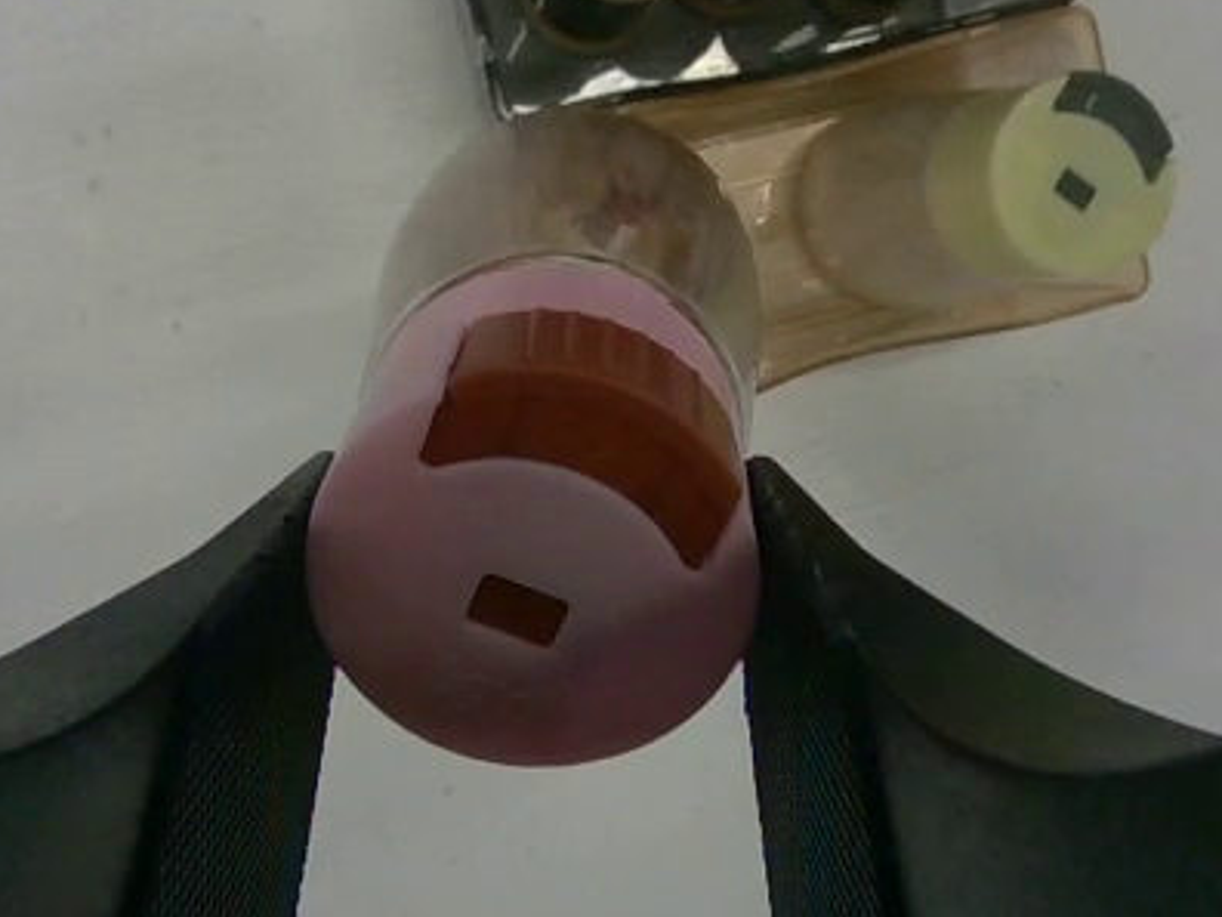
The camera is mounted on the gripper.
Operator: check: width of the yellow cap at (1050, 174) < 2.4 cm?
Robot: No
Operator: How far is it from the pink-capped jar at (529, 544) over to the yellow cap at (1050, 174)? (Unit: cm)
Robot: 19.3
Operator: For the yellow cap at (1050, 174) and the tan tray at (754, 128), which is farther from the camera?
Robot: tan tray
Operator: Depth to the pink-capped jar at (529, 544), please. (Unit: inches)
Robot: 4.7
